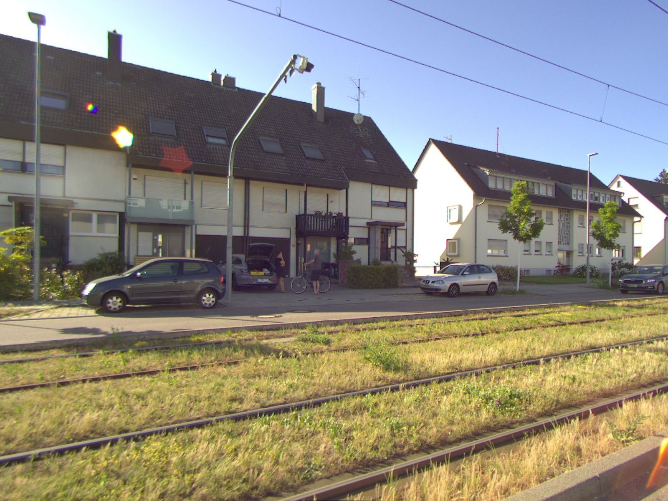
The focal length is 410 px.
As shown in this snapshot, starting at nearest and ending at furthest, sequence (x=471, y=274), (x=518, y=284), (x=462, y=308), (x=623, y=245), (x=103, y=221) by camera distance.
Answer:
(x=462, y=308) < (x=471, y=274) < (x=103, y=221) < (x=518, y=284) < (x=623, y=245)

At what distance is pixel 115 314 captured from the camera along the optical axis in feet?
33.9

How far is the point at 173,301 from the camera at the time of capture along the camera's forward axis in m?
12.8

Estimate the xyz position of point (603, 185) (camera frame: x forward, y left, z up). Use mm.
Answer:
(41252, -27094, 6227)

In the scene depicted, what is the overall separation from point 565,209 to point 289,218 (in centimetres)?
2828

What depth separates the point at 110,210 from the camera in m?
19.7

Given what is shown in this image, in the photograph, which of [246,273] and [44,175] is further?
[44,175]

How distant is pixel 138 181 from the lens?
2020 cm

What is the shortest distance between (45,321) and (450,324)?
29.0ft

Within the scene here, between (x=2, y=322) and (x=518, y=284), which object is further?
(x=518, y=284)

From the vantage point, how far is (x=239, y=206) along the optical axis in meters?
22.7

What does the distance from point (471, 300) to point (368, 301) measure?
361 cm

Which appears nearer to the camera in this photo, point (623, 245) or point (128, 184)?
point (128, 184)

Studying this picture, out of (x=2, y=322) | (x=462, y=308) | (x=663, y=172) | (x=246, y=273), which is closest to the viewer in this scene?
(x=2, y=322)

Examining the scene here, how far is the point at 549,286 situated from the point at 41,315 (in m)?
22.6

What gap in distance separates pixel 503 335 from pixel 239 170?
17.1 meters

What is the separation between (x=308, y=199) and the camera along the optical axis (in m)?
24.9

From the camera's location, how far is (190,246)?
2123 centimetres

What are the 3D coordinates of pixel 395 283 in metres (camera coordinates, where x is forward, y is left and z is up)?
(20.69, -3.10, -1.61)

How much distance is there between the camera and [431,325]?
28.2 ft

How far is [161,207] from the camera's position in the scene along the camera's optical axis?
1964cm

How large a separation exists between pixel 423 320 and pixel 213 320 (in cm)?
474

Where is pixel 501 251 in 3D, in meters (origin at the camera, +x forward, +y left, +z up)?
(33.49, -13.66, -0.13)
